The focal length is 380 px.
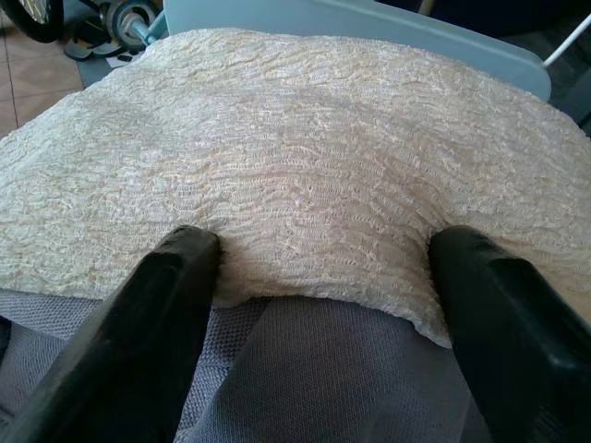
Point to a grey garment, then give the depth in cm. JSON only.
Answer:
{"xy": [305, 379], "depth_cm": 8.7}

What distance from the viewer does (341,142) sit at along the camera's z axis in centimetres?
11.0

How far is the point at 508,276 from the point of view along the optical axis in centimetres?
6.8

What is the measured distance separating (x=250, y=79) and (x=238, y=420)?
0.116 m

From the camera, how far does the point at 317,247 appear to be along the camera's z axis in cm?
9.0

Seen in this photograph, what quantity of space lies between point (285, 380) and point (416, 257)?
4.3cm

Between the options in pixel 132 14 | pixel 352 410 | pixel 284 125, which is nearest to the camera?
pixel 352 410

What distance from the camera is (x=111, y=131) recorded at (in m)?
0.130

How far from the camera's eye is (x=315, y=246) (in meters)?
0.090

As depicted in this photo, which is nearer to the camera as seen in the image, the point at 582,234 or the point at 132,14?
the point at 582,234

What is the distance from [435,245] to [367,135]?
0.041 metres

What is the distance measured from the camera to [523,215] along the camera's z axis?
10.9 centimetres

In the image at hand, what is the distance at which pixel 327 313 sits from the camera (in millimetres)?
92

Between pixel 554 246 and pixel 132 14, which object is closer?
pixel 554 246

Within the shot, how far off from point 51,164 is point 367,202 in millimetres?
101

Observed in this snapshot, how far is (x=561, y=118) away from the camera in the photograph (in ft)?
0.441

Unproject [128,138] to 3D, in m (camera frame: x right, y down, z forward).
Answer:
(-0.056, -0.026, 0.126)

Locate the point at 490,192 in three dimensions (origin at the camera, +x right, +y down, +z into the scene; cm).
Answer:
(5.8, -0.7, 11.1)
